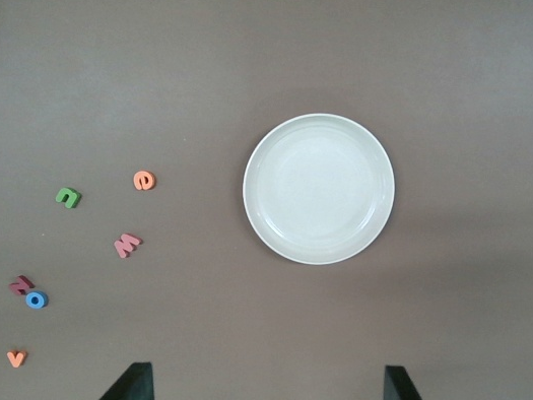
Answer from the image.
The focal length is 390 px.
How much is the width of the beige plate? Maybe 19.9 cm.
